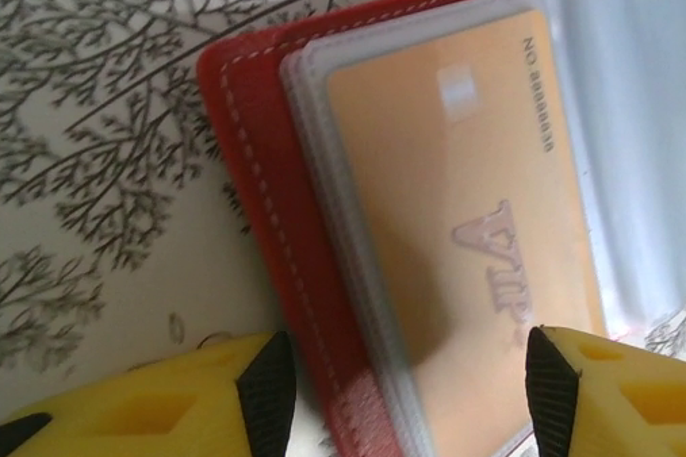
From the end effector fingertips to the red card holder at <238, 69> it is 0.056 m.
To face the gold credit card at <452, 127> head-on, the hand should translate 0.008 m to the right and 0.034 m up.
